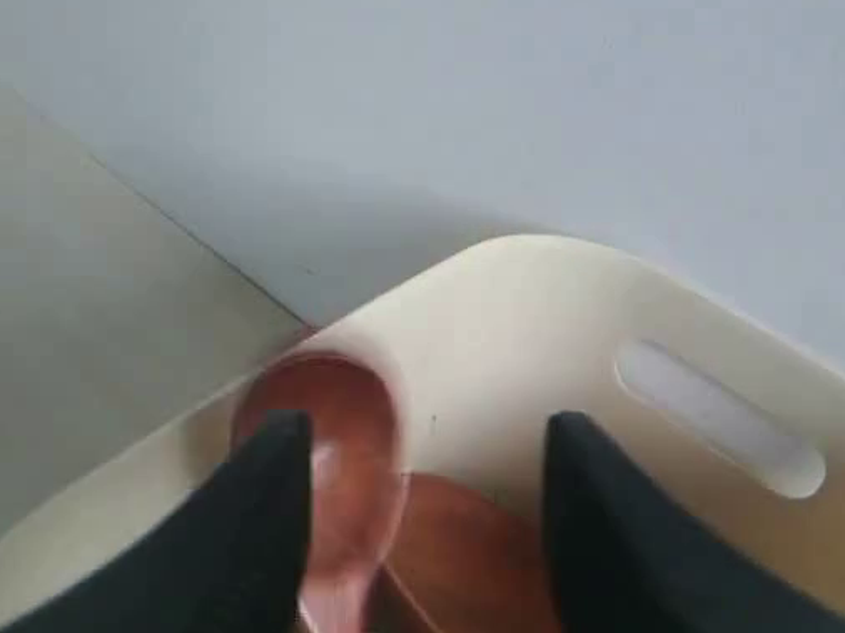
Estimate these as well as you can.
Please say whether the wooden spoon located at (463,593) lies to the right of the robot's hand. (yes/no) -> Yes.
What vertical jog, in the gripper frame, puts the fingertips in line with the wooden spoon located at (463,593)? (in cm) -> Move the gripper 11.6 centimetres down.
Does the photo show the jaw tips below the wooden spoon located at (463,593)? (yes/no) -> No.
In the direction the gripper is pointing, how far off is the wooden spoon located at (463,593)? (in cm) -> That'd be 9.8 centimetres.
